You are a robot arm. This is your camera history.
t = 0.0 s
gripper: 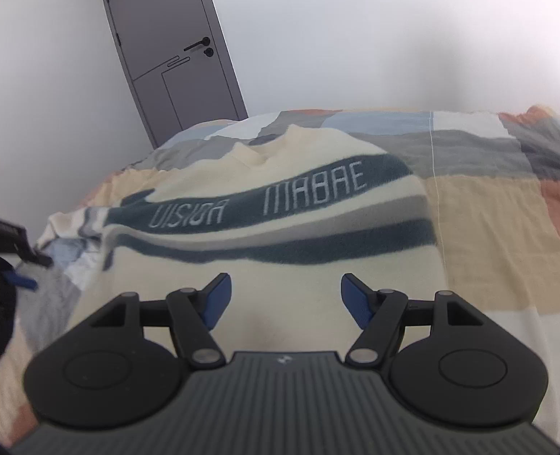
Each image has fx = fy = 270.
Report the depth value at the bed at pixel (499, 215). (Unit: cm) Measured from the camera, the bed at pixel (499, 215) is 25.3cm away.
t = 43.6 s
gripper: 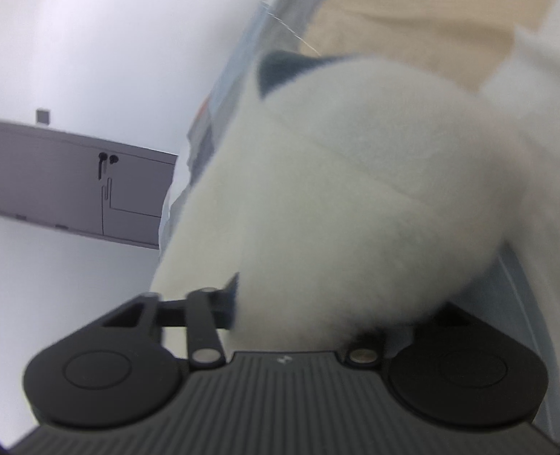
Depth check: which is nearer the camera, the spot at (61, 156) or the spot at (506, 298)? Between the spot at (61, 156) and the spot at (506, 298), the one more in the foreground is the spot at (506, 298).
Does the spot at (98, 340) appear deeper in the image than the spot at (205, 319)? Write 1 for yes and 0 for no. 0
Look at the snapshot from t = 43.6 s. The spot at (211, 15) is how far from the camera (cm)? Measured from the camera, the spot at (211, 15) is 76.1cm away.
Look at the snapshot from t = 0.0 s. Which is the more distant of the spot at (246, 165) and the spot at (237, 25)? When the spot at (246, 165) and the spot at (237, 25) are compared by camera distance, the farther is the spot at (237, 25).
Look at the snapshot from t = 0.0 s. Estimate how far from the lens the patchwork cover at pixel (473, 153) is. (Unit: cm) Along the camera's viewing axis, the patchwork cover at pixel (473, 153) is 35.7cm out.
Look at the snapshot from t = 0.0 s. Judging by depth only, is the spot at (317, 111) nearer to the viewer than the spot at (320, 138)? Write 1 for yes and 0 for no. 0
